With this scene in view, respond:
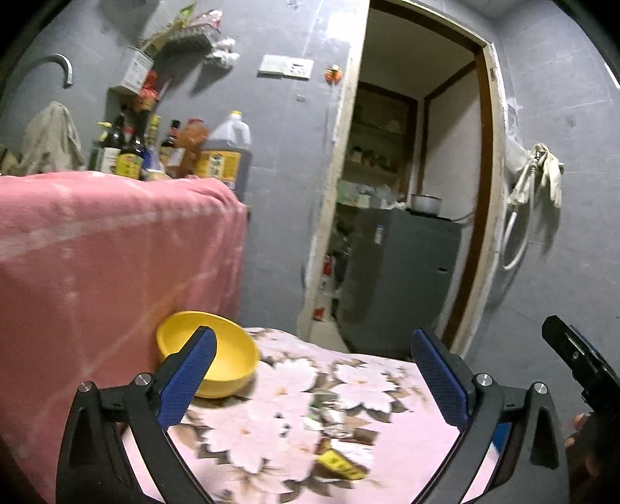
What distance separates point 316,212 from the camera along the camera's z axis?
2.345ft

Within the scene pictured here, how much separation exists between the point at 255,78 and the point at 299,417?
89.1 cm

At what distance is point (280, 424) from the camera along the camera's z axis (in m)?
0.245

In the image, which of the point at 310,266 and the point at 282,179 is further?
the point at 310,266

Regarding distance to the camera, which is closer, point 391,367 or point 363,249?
point 391,367

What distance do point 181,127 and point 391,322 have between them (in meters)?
1.312

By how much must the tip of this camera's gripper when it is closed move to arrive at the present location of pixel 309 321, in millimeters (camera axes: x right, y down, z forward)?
(-5, 173, 668)

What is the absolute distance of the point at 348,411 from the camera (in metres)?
0.279

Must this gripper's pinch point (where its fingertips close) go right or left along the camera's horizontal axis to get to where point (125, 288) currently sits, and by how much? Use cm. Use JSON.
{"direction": "left", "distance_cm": 16.1}

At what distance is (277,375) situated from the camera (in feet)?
1.062

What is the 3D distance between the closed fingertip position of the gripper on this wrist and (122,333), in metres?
0.178

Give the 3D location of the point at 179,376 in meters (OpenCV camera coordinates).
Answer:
(-0.048, 0.042, 0.070)

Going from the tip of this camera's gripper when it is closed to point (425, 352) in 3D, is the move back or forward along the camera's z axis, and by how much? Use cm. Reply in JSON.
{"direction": "back", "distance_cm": 3.9}

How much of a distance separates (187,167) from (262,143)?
0.815ft

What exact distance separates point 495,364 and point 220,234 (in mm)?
1131

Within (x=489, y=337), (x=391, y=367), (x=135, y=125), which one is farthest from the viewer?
(x=489, y=337)

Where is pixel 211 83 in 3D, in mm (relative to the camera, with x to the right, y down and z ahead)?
(-342, -608, 590)

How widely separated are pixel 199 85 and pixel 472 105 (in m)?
1.561

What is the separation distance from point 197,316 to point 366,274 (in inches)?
42.36

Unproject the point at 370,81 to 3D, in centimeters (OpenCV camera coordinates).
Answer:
(54.8, -167.3, 169.8)

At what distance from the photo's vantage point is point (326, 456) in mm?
166

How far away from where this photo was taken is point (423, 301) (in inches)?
47.58

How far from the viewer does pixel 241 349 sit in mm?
330

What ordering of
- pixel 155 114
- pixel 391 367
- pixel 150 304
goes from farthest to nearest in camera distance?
1. pixel 155 114
2. pixel 391 367
3. pixel 150 304

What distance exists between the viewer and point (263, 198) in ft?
2.256

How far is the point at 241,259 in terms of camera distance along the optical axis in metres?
0.583

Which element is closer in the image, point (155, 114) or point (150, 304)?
point (150, 304)
